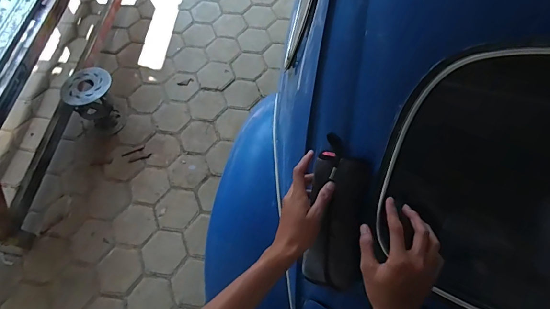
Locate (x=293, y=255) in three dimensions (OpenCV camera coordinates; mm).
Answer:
(27, 144, 476)

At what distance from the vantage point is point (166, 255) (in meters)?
1.483

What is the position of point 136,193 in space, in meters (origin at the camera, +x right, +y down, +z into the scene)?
(-0.675, 0.188, 1.637)

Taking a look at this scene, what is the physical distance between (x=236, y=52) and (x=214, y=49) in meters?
0.143

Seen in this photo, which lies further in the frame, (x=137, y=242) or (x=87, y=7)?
(x=87, y=7)

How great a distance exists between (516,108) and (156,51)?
1837mm

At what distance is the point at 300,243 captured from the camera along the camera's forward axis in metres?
0.481

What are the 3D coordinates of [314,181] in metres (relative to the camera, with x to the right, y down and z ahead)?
(0.064, 0.044, 0.544)

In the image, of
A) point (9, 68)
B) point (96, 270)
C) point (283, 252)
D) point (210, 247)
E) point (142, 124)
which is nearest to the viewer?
point (283, 252)

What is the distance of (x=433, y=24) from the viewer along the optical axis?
1553mm

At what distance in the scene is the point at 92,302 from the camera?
138.9 centimetres

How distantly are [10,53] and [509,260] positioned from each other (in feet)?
6.005

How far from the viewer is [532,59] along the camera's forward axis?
2.568ft

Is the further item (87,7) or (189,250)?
(87,7)

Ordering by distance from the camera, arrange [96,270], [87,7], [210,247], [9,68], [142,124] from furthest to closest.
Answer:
[87,7] → [142,124] → [96,270] → [9,68] → [210,247]

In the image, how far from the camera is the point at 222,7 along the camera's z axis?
2142 millimetres

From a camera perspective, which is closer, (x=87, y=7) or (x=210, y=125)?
(x=210, y=125)

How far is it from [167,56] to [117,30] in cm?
34.9

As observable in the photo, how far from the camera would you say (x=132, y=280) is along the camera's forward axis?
1436 mm

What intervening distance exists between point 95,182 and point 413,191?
1545 mm

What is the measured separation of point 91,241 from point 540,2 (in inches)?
84.91

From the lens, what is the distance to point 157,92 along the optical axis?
6.201 ft

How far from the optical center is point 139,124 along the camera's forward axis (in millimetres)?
1791
